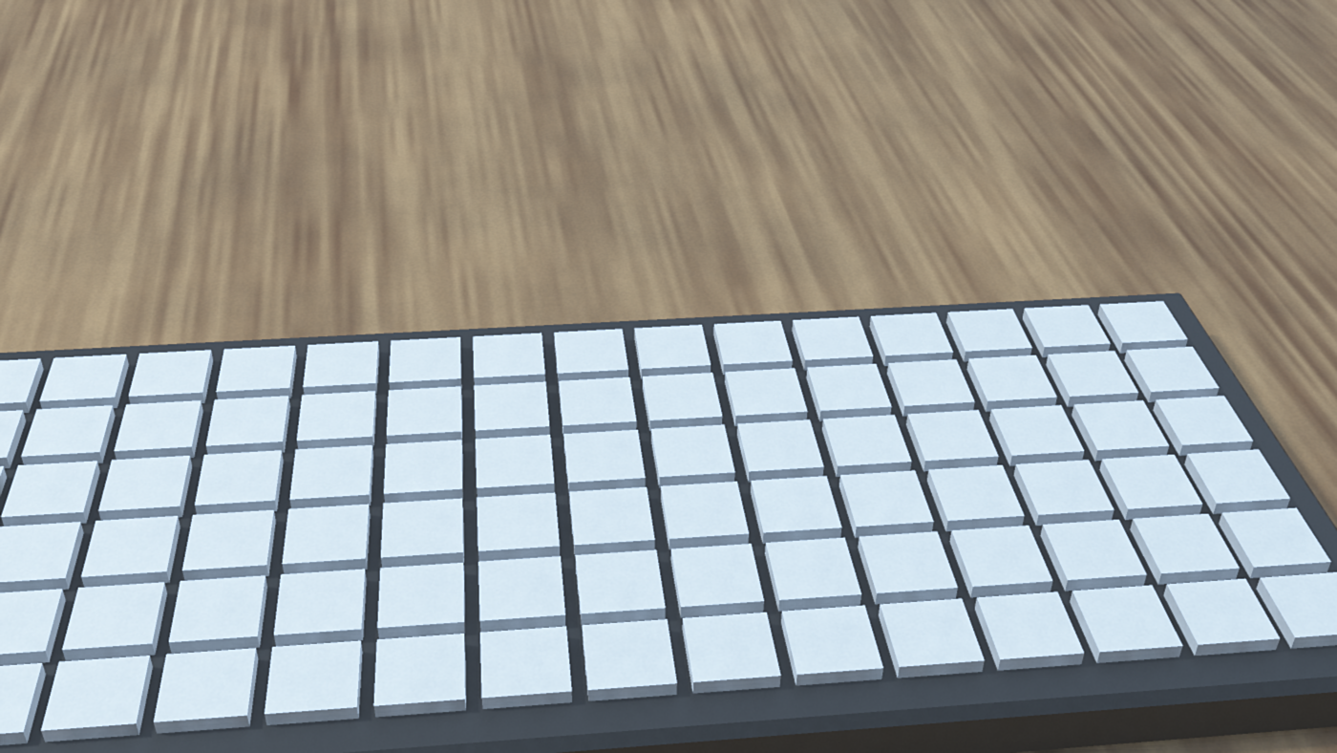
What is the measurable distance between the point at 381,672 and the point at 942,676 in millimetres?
103

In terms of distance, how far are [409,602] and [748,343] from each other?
10.9 cm

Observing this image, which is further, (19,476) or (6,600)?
(19,476)

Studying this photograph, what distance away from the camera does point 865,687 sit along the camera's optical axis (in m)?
0.288

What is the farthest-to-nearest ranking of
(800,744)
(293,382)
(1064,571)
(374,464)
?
(293,382) > (374,464) > (1064,571) > (800,744)

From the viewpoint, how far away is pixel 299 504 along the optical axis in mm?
323

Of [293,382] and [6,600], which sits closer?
[6,600]

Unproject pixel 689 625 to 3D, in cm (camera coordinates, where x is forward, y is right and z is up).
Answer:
(29.5, 0.4, -4.7)

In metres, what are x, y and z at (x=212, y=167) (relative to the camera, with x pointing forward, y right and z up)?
(0.463, -0.134, 0.061)

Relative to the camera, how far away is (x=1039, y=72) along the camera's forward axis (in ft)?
1.717

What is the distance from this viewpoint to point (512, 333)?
1.228 feet

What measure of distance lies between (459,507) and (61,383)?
0.101m

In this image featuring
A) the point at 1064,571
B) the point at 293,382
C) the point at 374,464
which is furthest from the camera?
the point at 293,382

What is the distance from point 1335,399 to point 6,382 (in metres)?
0.312

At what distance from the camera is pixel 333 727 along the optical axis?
0.278 meters

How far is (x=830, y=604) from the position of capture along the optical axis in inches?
11.94

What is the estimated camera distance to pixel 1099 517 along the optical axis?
1.064ft

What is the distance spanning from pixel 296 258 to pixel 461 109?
0.094m

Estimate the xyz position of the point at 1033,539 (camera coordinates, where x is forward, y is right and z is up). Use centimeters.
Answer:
(31.6, 7.3, -3.3)

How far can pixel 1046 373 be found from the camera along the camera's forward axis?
0.366 meters

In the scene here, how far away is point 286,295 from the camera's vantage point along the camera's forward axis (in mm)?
410

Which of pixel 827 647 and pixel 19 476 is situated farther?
pixel 19 476

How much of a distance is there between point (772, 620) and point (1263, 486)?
112mm
